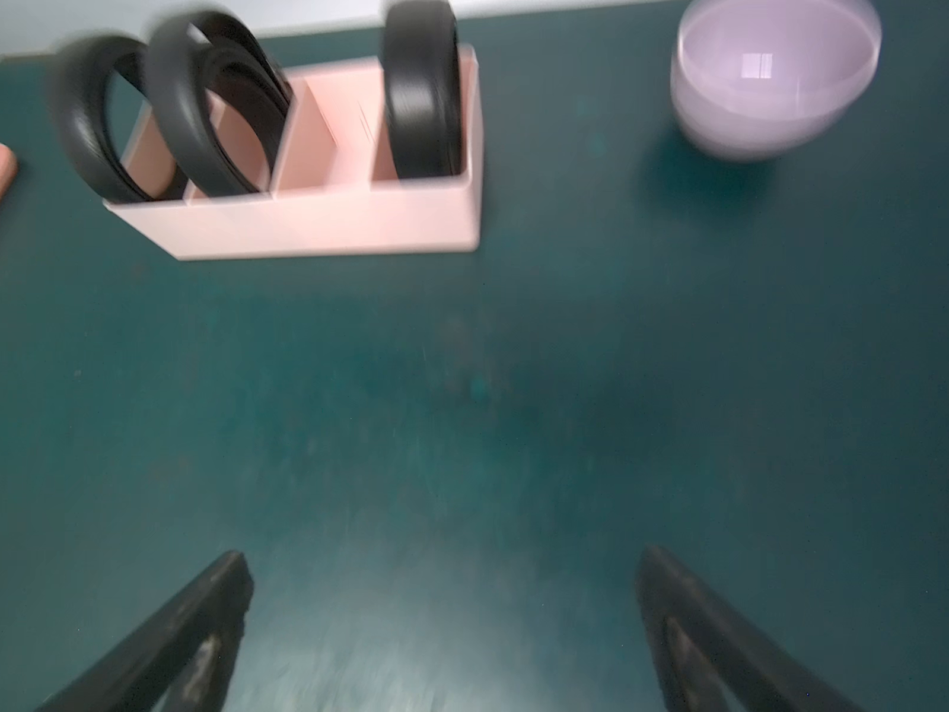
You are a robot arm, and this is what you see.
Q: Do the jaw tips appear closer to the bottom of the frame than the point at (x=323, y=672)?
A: no
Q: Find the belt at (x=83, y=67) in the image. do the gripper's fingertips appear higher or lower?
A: lower
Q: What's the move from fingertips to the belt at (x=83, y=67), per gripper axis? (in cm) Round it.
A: 24 left, 13 up, 26 forward
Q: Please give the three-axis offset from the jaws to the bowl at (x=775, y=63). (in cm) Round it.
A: 26 right, 14 up, 31 forward
